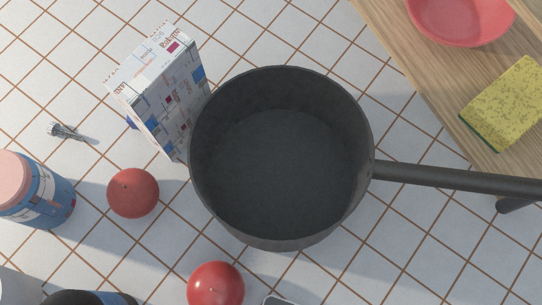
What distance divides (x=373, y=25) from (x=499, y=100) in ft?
0.65

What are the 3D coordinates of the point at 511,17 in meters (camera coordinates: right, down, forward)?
(0.316, -0.177, 0.601)

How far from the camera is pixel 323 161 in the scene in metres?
0.60

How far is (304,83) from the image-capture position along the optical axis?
0.54 meters

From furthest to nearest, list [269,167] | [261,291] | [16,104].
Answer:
[16,104]
[269,167]
[261,291]

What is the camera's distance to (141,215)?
552 mm

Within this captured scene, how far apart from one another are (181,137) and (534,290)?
0.47 meters

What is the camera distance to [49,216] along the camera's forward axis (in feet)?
1.77

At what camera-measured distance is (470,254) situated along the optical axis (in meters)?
0.56

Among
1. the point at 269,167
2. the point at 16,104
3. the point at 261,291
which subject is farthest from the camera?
the point at 16,104

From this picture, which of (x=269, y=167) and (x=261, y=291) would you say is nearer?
(x=261, y=291)

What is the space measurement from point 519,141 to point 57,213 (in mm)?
586

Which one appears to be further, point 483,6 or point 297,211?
point 483,6

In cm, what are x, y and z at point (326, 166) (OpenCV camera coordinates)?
(7.3, 1.8, 59.5)

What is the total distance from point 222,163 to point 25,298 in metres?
0.27

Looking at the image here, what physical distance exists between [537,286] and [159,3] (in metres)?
0.63

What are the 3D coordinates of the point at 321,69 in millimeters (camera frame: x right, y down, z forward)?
(71, -116, 643)

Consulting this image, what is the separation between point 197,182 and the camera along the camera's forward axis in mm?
502

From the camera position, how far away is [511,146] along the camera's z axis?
59.0 centimetres

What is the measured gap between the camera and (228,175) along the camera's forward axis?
593 millimetres

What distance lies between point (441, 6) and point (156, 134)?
439 millimetres

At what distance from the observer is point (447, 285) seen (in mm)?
550
